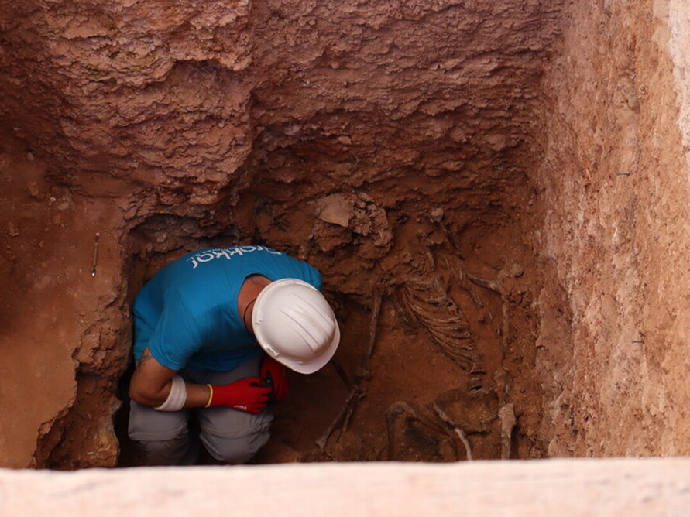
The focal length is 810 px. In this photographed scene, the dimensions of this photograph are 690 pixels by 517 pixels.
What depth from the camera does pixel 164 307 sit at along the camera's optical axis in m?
2.94

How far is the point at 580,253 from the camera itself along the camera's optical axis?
2627 millimetres

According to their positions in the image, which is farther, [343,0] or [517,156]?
[517,156]

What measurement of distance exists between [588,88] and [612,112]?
230 millimetres

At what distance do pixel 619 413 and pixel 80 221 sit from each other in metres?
2.01

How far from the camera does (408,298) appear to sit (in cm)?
367

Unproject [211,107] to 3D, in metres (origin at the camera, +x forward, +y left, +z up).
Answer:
(2.88, 0.48, 0.54)

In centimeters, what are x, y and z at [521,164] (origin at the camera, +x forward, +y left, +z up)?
(336, -73, 39)

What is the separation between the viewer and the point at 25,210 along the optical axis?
295cm

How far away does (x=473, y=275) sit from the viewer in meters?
3.67

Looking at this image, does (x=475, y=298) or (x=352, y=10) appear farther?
(x=475, y=298)

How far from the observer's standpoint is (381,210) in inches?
140

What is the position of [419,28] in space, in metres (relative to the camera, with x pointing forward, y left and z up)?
(2.91, -0.27, 0.83)

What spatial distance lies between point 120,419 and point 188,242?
2.56 ft

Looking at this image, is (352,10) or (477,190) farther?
(477,190)

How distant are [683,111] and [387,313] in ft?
6.55

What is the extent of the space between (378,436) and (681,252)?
6.29ft

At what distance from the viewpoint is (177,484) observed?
106 cm

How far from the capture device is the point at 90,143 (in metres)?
2.88

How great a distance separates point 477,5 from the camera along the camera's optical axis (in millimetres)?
2834

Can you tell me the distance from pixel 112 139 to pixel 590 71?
165 cm
